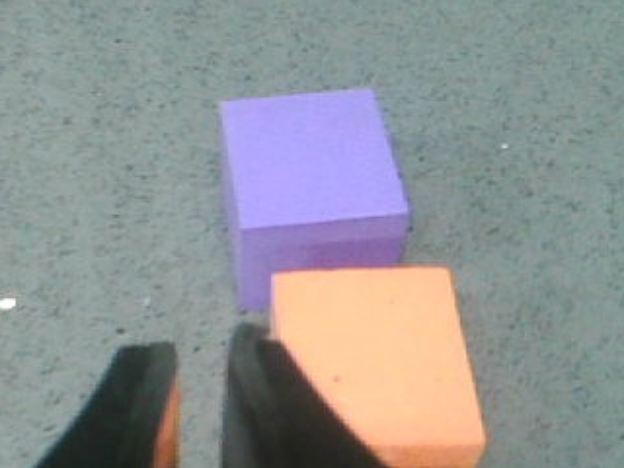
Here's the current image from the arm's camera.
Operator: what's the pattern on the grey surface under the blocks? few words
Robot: Fine dark speckles
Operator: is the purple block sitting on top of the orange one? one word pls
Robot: No
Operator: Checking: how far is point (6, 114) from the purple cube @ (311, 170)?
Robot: 16.8 cm.
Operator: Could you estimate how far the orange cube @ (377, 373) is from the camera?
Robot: 30.9 cm.
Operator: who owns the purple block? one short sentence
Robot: I can't tell who owns it from the photo.
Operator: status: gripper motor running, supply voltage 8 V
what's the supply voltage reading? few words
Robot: 8 V
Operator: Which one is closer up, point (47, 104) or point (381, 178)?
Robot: Point (381, 178).
